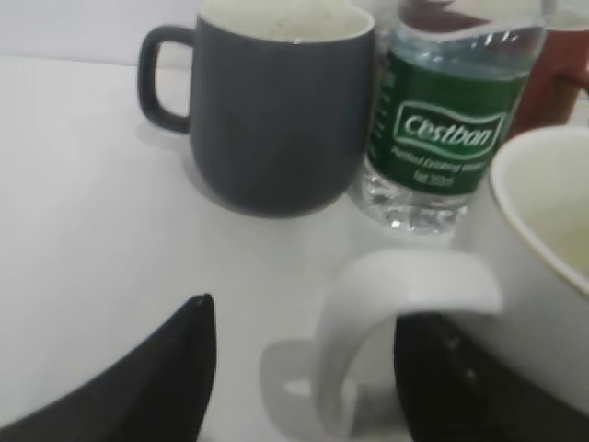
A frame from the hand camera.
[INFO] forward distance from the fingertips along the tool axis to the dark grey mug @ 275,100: 0.08 m
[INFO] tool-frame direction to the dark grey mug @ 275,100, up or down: up
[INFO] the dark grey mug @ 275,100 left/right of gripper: left
